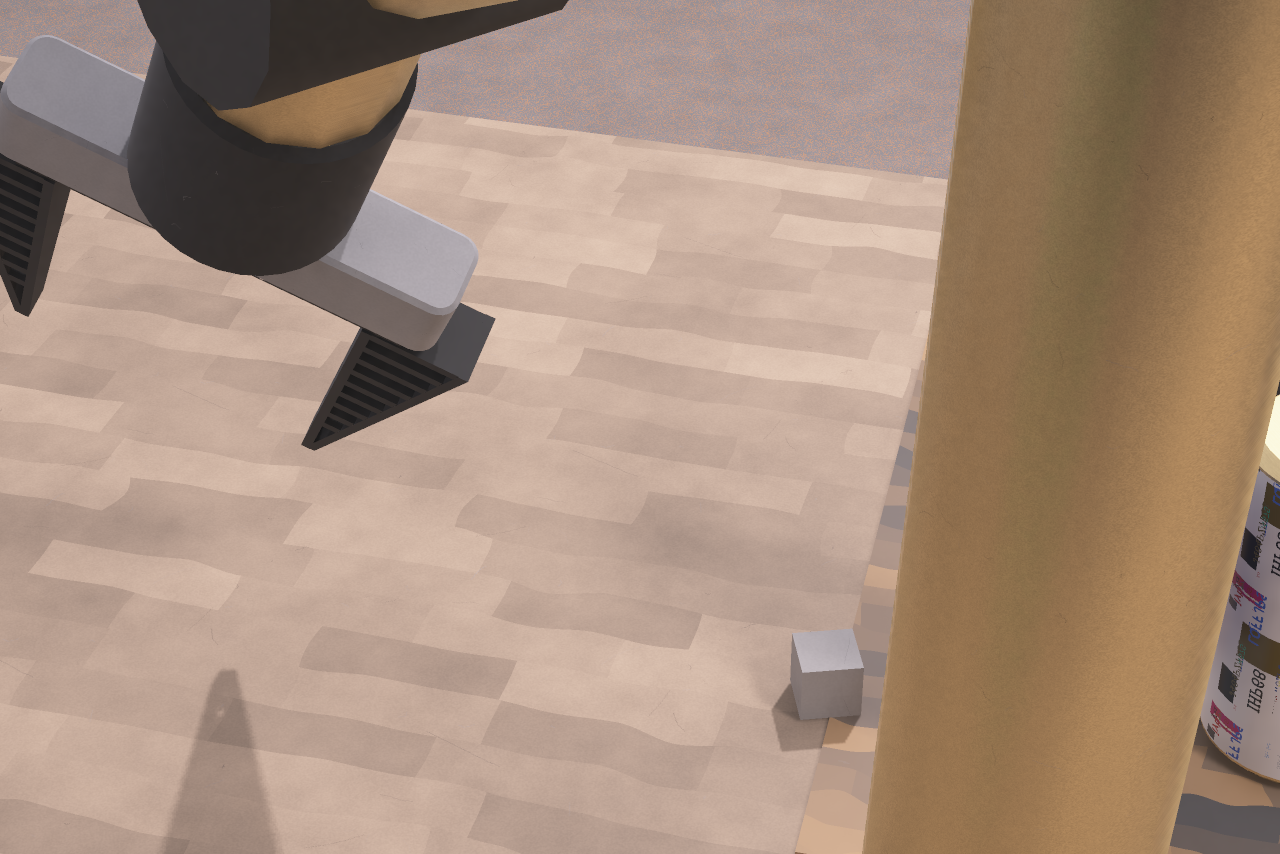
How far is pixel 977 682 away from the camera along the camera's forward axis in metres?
0.47

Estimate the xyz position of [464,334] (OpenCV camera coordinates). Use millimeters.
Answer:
(-55, -29, 777)

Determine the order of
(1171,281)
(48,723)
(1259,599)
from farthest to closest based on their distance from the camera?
1. (48,723)
2. (1259,599)
3. (1171,281)

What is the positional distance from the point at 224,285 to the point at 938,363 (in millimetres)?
682

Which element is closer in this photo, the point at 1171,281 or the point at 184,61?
the point at 1171,281

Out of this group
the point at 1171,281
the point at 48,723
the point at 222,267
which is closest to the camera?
the point at 1171,281

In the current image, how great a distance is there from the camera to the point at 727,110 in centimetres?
282.5

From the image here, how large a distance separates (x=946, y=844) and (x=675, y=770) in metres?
0.34

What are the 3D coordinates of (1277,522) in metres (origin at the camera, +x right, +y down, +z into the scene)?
(0.197, 0.030, 0.769)

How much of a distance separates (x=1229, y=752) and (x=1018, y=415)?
1.409 feet

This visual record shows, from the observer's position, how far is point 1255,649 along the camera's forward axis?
0.80 metres

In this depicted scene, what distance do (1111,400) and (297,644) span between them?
1.678ft

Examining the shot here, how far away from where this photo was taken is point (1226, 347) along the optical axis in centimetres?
42.0

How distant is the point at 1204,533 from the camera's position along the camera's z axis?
0.45 metres

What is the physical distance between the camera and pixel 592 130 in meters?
2.79

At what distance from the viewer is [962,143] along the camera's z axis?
0.42 metres

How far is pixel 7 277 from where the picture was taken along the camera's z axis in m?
0.83

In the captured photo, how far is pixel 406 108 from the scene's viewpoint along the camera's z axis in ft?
2.21

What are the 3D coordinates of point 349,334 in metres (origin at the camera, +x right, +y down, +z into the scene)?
(-0.123, -0.039, 1.053)

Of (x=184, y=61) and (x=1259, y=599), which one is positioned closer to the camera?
(x=184, y=61)

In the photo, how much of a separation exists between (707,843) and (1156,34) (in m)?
0.47

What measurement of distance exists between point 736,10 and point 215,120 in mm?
2436
